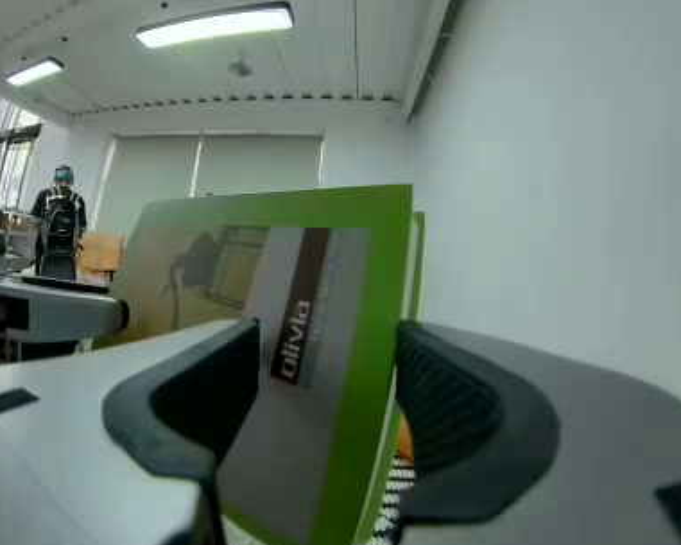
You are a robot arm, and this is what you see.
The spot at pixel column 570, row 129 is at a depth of 0.60 m.
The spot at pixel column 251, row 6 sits 0.99 m from the camera.
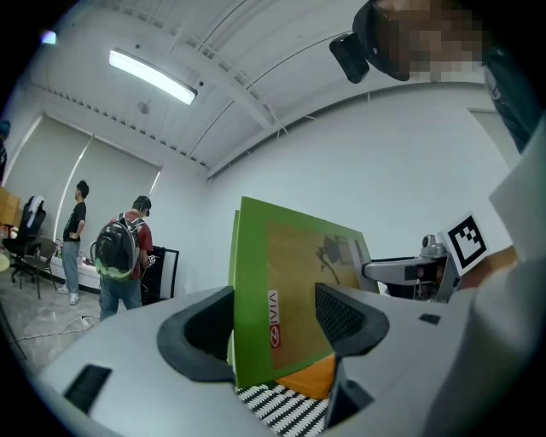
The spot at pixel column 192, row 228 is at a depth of 2.31 m.
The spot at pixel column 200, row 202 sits 2.49 m from the camera.
